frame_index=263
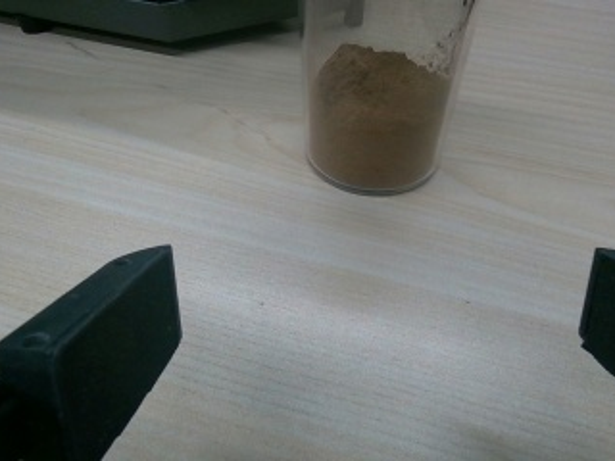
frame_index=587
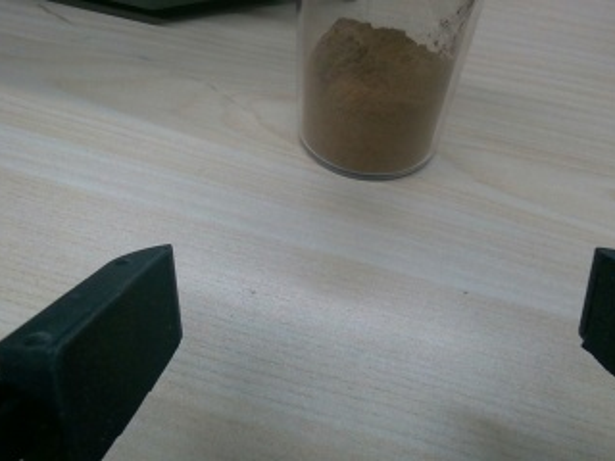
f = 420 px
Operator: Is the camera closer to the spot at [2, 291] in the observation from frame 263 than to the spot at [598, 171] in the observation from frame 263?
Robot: Yes.
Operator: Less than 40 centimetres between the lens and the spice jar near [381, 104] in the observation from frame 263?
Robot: Yes.
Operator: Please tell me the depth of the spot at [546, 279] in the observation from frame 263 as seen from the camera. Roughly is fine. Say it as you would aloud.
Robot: Fourteen centimetres.
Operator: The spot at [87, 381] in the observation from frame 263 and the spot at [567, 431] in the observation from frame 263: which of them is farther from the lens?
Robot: The spot at [567, 431] in the observation from frame 263.
